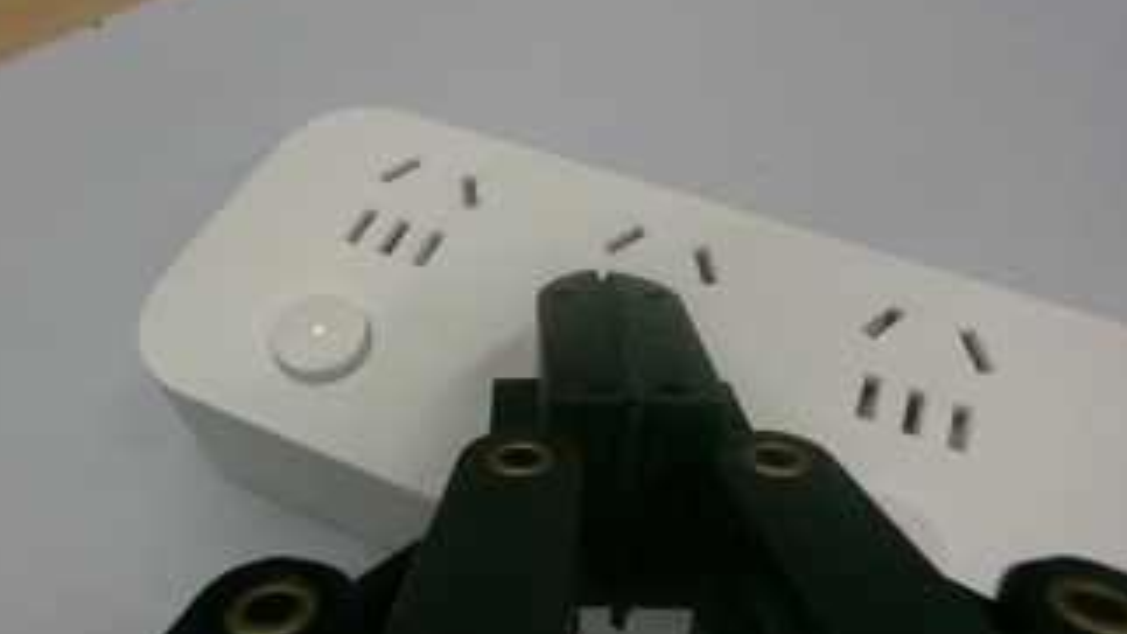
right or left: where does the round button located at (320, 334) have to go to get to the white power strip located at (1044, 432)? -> right
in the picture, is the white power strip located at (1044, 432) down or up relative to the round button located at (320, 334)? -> down
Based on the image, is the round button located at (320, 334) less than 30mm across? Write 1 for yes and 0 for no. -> 1
